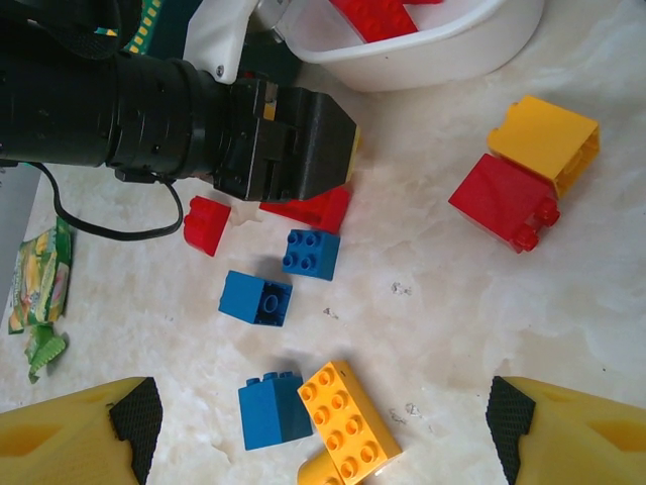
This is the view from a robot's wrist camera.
Which is the closer of the red lego seen at x=503, y=197 and the blue brick seen at x=313, y=250 to the gripper's fingertips?
red lego
with the blue lego seen at x=273, y=409 stationary, does the gripper need to move left to line up with it? (Y/N)
Y
Which way, up or down in the image, would the blue brick seen at x=313, y=250 have to slide to end up at the blue lego seen at x=273, y=409?
down
